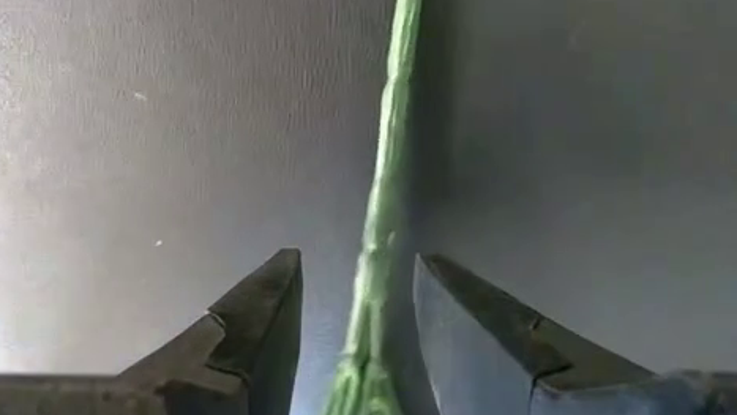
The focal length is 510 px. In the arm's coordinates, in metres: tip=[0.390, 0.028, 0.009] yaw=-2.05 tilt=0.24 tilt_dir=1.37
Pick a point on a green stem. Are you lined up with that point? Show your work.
Green stem: at (385, 183)
Where the gripper would land: (373, 246)
Error right in the picture: about 0.003 m
Error up in the picture: about 0.016 m
Picture right, in the arm's axes = (cos(yaw), sin(yaw)) = (cos(-2.05), sin(-2.05)) = (-0.461, -0.887)
Picture up, in the arm's axes = (-sin(yaw), cos(yaw)) = (0.887, -0.461)
Move = error right * picture right + error up * picture up = 0.003 * (-0.461, -0.887) + 0.016 * (0.887, -0.461) = (0.013, -0.010) m
Target = tip + move = (0.390, 0.028) + (0.013, -0.010) = (0.403, 0.018) m
Distance to move = sqrt(0.013^2 + (-0.010)^2) = 0.016 m
Lined up (within 0.02 m)? 0.016 < 0.02, so yes
